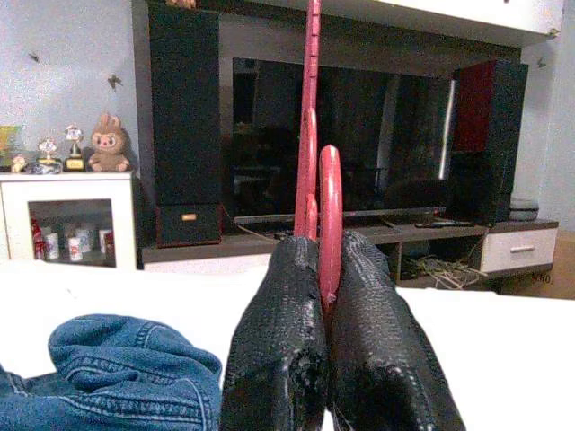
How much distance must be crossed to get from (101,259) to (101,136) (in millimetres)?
487

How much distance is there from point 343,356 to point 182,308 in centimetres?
44.9

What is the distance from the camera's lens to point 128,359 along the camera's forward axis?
267 millimetres

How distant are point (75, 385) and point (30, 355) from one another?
0.154 meters

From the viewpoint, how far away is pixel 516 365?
1.227 feet

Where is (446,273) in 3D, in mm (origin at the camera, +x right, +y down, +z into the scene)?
(732, 295, 1671)

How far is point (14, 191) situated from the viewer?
1109 millimetres

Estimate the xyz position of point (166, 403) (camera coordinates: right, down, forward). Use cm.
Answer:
(-7.4, 11.6, 21.4)

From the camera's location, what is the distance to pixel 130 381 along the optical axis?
23.0 centimetres

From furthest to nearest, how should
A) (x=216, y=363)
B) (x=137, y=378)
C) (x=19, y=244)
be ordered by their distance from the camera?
(x=19, y=244), (x=216, y=363), (x=137, y=378)

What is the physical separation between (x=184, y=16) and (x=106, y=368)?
126.0 centimetres

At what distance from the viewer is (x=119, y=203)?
1.200m

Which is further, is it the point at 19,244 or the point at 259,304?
the point at 19,244

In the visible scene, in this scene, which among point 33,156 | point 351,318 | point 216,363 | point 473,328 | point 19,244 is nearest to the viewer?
point 351,318

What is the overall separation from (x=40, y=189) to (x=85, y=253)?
0.264 meters

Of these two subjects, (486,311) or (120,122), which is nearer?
(486,311)

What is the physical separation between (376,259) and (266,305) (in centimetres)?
2.9

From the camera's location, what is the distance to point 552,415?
0.989 feet

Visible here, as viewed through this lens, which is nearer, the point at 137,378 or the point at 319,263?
the point at 319,263

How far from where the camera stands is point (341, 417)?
0.199ft

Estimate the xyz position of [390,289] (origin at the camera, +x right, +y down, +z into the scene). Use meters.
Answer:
(0.020, 0.016, 0.071)

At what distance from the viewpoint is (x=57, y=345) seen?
259 millimetres

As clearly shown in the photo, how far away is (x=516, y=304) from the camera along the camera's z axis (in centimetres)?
56.4
